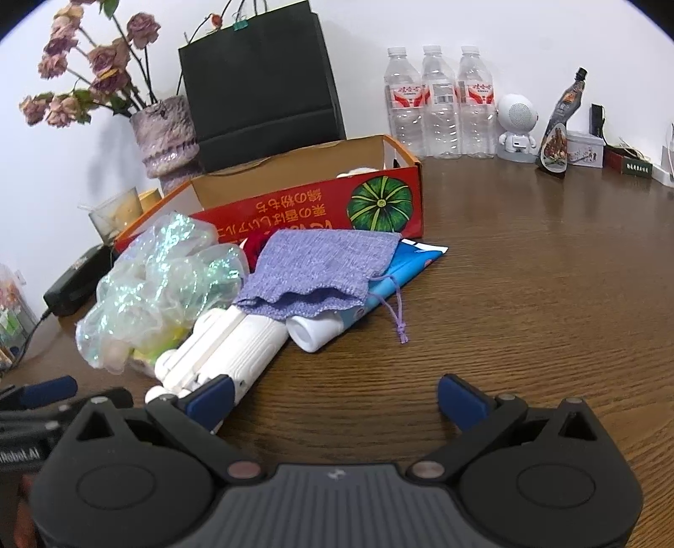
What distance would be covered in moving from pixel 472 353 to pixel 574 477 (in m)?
0.133

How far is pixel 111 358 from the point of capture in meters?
0.177

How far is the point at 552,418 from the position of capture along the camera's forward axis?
2.66 inches

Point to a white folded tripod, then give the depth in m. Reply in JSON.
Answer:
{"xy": [228, 346], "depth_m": 0.173}

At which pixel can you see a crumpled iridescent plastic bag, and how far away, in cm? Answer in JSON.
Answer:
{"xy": [156, 279], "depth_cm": 18.5}

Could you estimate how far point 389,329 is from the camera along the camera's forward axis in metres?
0.201

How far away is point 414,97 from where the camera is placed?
1.469 feet

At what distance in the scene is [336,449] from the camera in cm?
14.1

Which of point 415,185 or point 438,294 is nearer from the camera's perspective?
point 438,294

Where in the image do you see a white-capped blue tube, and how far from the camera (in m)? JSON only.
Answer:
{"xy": [337, 321], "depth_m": 0.187}

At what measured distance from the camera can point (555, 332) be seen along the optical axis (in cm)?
16.6

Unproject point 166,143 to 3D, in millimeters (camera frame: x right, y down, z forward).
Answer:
(-324, -300, 468)

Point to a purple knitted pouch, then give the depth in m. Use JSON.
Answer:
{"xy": [320, 270], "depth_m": 0.187}

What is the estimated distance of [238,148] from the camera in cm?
47.8

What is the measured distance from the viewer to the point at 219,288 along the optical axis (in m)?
0.206

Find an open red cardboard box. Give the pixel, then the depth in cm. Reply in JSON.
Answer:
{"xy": [295, 207], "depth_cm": 26.4}

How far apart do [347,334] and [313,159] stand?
336mm

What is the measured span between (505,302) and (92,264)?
0.523 m

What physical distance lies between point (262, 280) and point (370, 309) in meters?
0.072

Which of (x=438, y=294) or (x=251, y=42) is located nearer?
(x=438, y=294)

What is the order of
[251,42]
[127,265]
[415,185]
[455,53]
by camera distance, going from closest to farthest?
[127,265], [415,185], [251,42], [455,53]

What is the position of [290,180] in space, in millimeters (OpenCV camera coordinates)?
(-75, -191, 458)
